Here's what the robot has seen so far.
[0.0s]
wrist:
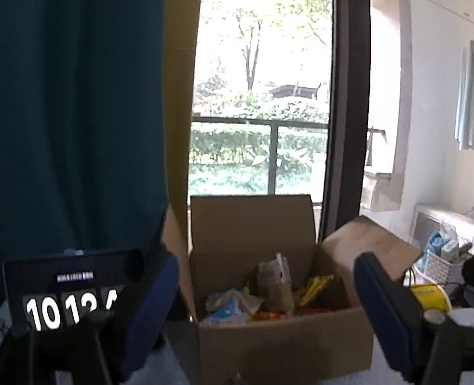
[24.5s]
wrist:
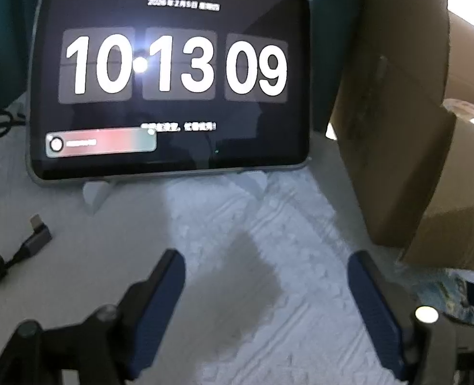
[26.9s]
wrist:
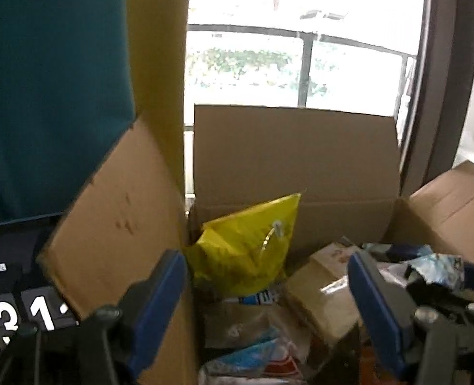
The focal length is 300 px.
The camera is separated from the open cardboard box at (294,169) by 33.5 centimetres.
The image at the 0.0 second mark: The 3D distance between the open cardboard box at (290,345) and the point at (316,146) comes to 197.4 centimetres.
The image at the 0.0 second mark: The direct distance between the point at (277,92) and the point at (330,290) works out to 169.9 centimetres.
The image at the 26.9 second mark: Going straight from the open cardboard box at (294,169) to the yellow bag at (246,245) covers 13.1 centimetres.
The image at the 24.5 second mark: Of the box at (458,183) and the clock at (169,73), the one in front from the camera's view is the box.
